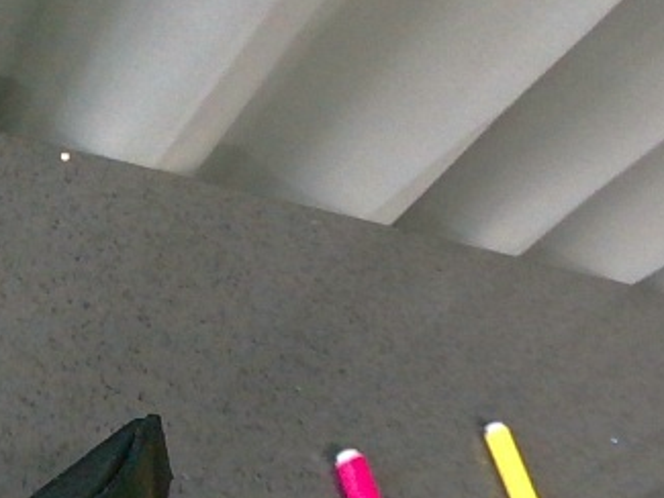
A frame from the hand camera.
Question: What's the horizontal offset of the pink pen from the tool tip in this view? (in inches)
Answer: left 1.4 inches

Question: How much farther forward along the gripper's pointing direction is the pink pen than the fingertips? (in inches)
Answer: around 9.2 inches

